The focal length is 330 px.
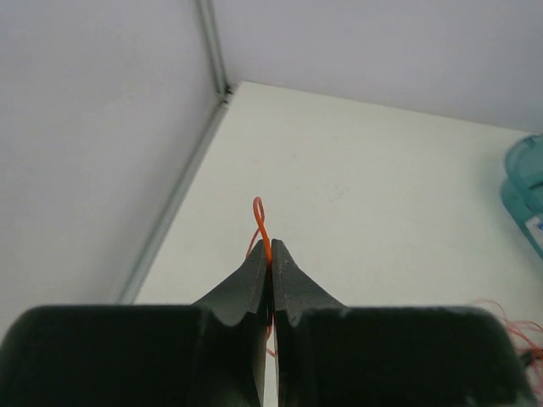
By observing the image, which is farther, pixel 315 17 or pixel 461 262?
pixel 315 17

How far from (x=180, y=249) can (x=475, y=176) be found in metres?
0.544

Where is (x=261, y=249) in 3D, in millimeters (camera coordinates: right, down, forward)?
(-5, 16, 129)

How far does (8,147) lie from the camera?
330 millimetres

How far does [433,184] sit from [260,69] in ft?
1.390

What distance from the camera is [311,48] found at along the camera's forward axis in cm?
63.6

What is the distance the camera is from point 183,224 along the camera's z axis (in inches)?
23.00

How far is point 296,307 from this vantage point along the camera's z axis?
0.075 m

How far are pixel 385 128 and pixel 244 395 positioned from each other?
2.222 feet

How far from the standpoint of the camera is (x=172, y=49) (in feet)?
1.854

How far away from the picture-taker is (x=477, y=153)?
2.062 ft

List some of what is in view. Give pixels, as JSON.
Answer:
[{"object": "wire", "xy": [260, 216]}]

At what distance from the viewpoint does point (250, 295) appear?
0.279 feet

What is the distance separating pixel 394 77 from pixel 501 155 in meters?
0.249

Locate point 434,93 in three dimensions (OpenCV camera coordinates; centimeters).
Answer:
(31.4, -22.4, 64.2)

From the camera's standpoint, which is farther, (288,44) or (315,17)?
(288,44)

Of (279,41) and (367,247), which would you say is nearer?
(367,247)

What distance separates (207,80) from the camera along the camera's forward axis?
2.354 feet
